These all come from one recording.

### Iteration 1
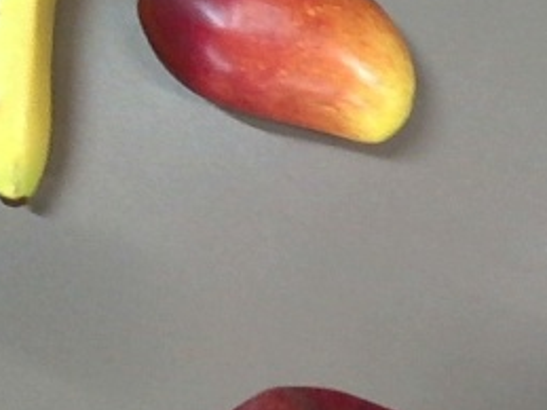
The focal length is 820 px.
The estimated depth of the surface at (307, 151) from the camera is 0.384 meters.

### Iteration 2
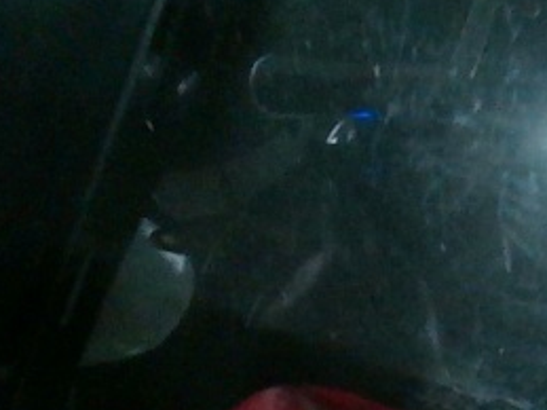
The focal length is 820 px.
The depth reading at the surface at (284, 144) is 0.202 meters.
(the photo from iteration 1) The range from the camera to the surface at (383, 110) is 0.339 meters.
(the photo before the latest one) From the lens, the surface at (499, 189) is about 0.371 meters away.
